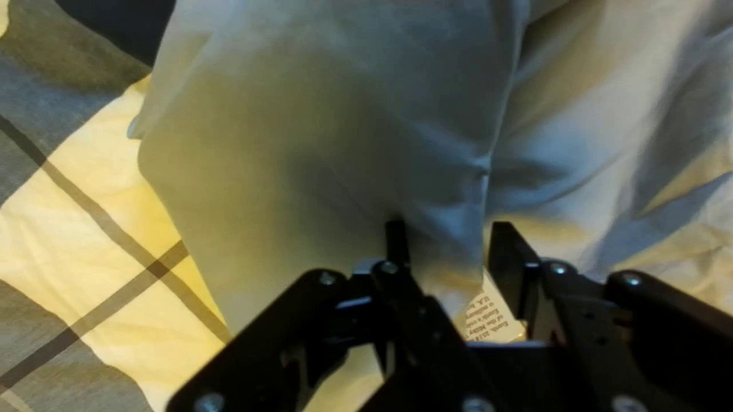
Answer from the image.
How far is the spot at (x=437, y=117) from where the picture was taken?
It's 14.9 cm away.
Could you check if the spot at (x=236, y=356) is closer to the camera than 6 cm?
no
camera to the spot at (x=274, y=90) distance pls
Maybe 15.2 cm.
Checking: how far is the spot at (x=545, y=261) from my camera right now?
Its depth is about 13.2 cm.
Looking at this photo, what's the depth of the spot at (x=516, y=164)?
19.1 cm, roughly.
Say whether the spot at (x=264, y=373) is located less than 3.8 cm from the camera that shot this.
no
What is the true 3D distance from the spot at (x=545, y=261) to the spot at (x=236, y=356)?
It comes to 9.5 cm.
